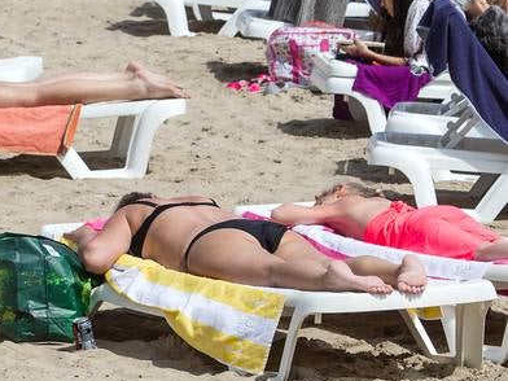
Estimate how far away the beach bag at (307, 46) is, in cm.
1721.9
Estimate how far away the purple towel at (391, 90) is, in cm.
1597.7
